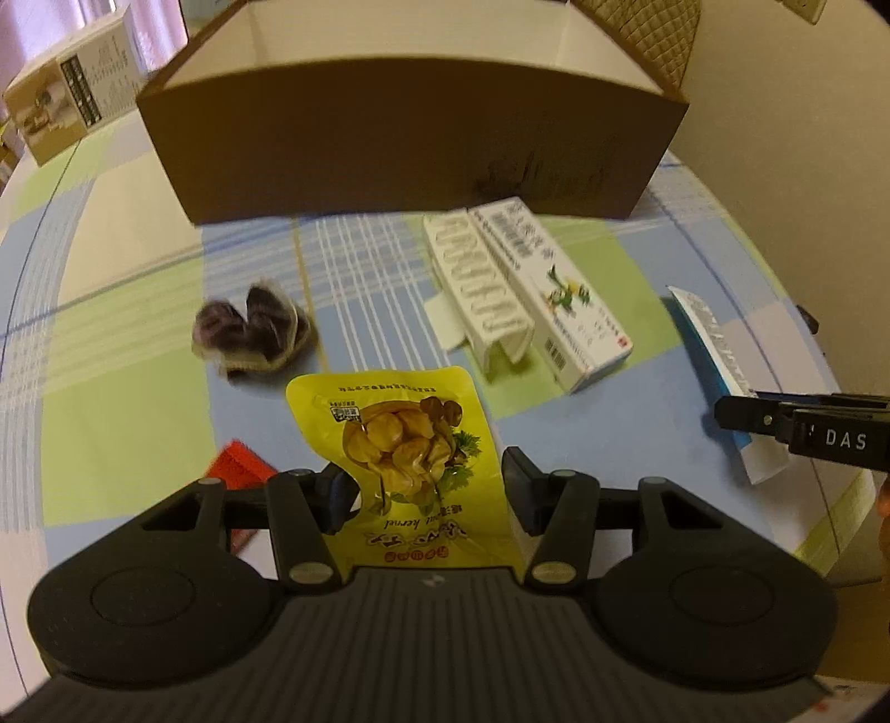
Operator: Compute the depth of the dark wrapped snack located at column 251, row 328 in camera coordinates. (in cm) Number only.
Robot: 18.7
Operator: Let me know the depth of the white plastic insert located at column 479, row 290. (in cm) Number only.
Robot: 20.2
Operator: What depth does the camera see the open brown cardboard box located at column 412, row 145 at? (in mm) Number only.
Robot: 228
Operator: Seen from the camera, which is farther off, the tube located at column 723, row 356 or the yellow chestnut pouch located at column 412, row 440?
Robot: tube
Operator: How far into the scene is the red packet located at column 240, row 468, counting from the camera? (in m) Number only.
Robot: 0.188
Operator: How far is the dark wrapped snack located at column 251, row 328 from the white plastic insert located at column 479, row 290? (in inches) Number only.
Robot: 4.5
